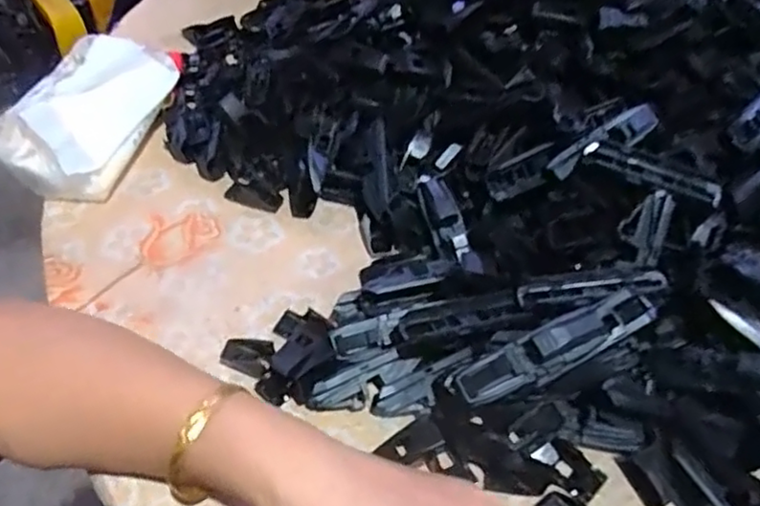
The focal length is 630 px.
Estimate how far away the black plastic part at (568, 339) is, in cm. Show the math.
Edges: (463, 399), (649, 298)
Actual size ≈ 10.3 cm
Size in pixels = sqrt((649 - 463)^2 + (399 - 298)^2) = 212 px
Distance = focal length * actual size / size in pixels = 630 * 10.3 / 212 = 30.6 cm
